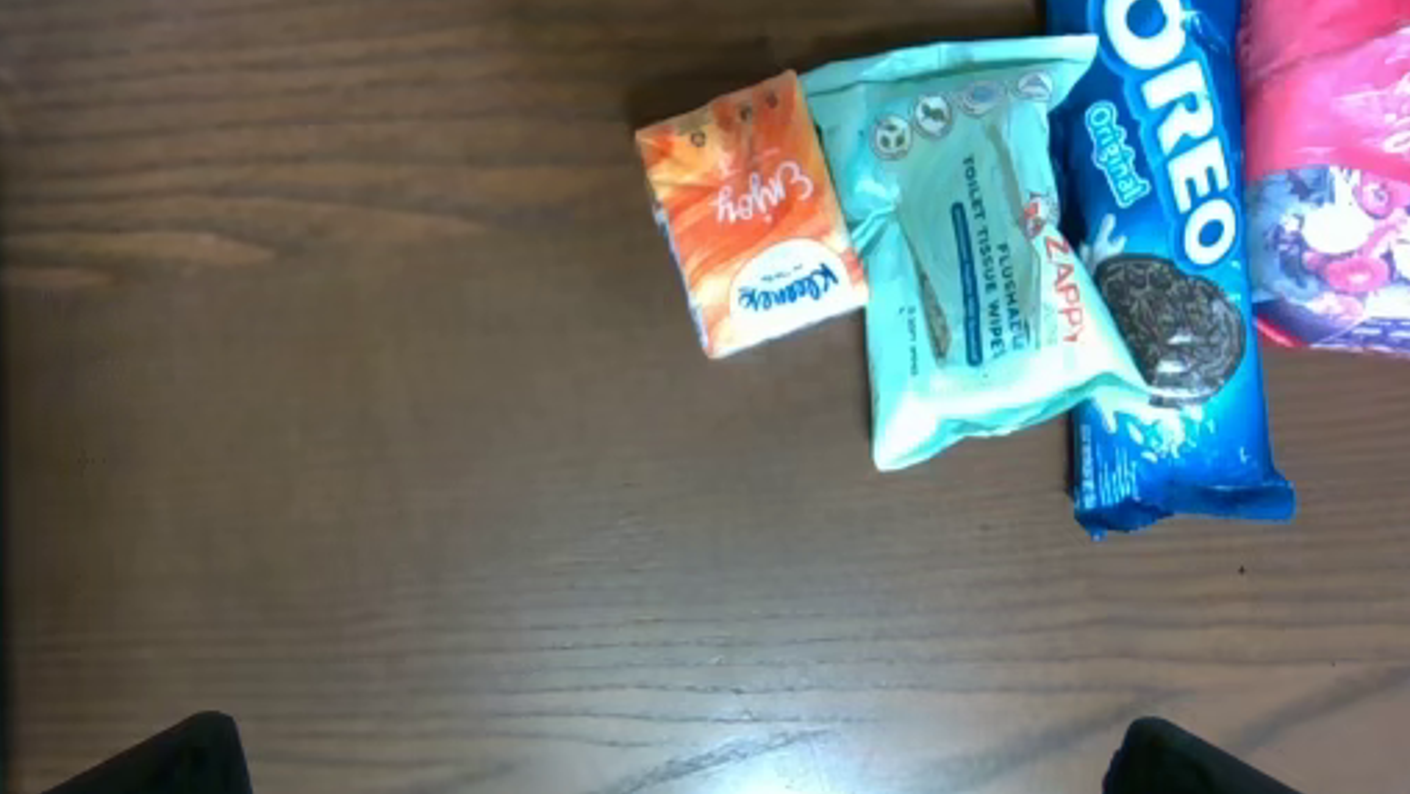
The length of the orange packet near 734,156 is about 7.3 cm.
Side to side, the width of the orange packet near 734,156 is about 5.0 cm.
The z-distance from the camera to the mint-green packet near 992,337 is 25.8 cm.
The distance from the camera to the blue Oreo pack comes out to 25.5 cm.
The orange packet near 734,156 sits 27.1 cm from the camera.
